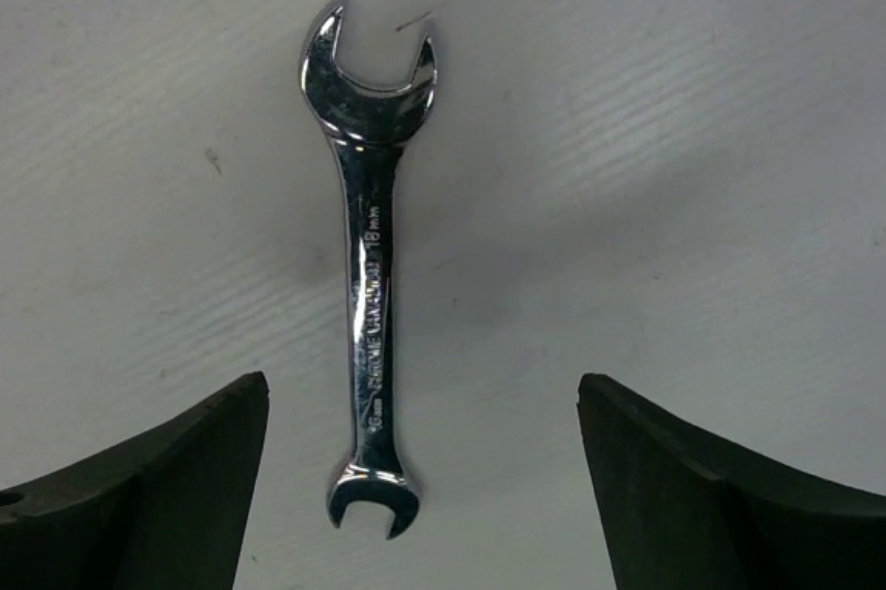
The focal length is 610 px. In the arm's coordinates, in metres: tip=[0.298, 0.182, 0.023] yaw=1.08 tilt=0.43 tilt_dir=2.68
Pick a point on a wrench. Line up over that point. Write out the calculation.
Wrench: at (367, 122)
Where the gripper would land: (422, 326)
Offset right in the image ≈ -0.013 m
Offset up in the image ≈ 0.061 m
Image right, in the arm's axes = (cos(yaw), sin(yaw)) = (cos(1.08), sin(1.08)) = (0.471, 0.882)
Image up, in the arm's axes = (-sin(yaw), cos(yaw)) = (-0.882, 0.471)
Move = offset right × image right + offset up × image up = -0.013 × (0.471, 0.882) + 0.061 × (-0.882, 0.471) = (-0.060, 0.017) m
Goal = tip + move = (0.298, 0.182) + (-0.060, 0.017) = (0.238, 0.199) m
Length of the move = √((-0.060)² + 0.017²) = 0.062 m
Lined up before moving (within 0.02 m)? 0.062 ≥ 0.02, so no
